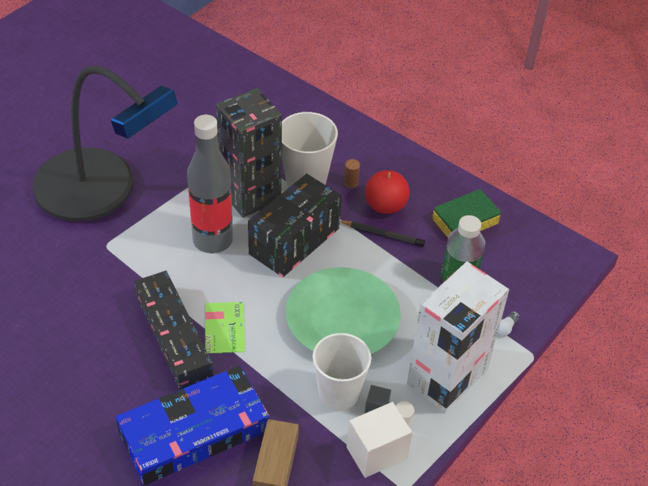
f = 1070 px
> Given the pencil at x=385, y=232 and the box at x=456, y=335, return the one closer to the camera.
the box
> Determine whether the bottle at x=463, y=246 is positioned at a distance of less than 4 ft from the camera.
no
> I'm checking: the spot at pixel x=182, y=243 further than 9 ft from the camera?
no
> Can you measure the bottle at x=463, y=246 to the box at x=456, y=335 (feet)?
0.7 ft
> Less than 3 ft from the camera: is that where the cup at x=340, y=364 is?
no
